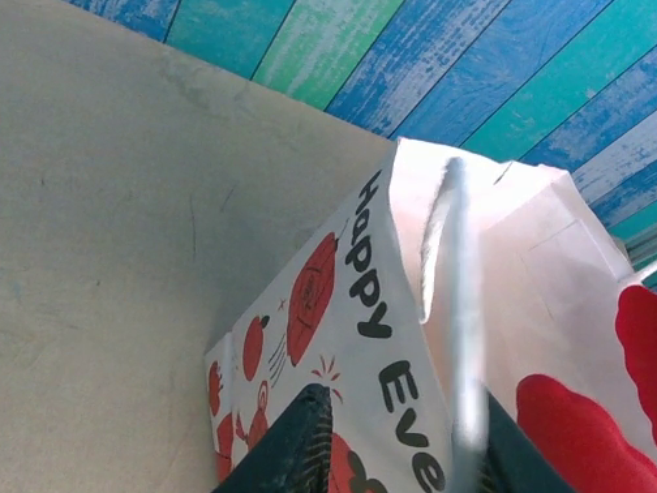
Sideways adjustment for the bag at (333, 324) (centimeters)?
2.3 to the left

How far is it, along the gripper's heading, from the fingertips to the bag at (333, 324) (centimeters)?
9.0

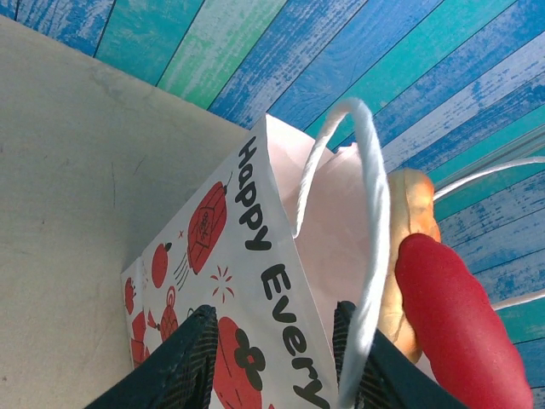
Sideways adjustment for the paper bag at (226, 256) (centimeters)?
2.8 to the left

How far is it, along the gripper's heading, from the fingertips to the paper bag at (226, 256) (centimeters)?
8.2

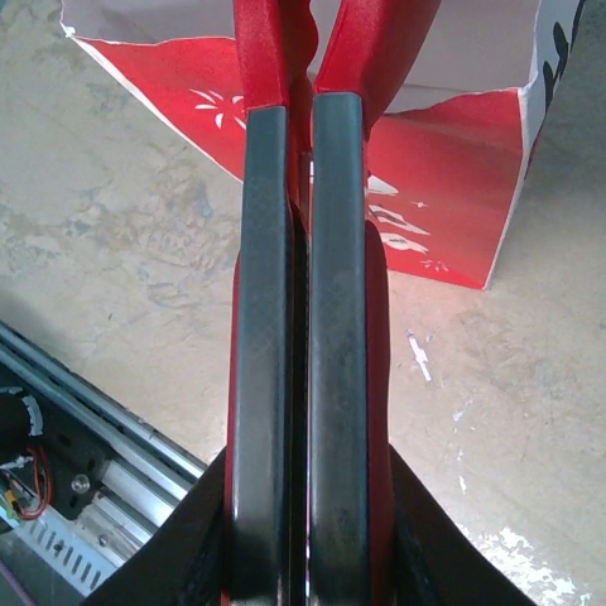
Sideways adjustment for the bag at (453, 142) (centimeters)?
3.5 to the right

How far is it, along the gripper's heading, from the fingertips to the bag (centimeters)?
5.4

